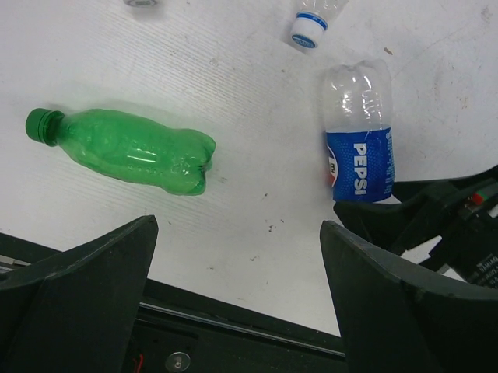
[request] Which has less clearance from the photo's bottom edge, the green bottle located at x=125, y=147 or the blue-and-white bottle cap located at x=308, y=27?
[reply] the green bottle
[request] Suppose the camera faces due south. Is the blue-and-white bottle cap located at x=308, y=27 on the west or east side of the green bottle located at x=125, y=147?
[reply] west
[request] If the green bottle located at x=125, y=147 is going to bump into the blue-and-white bottle cap located at x=308, y=27 by moving sideways, it has to move which way in the picture, right or left?
[reply] right
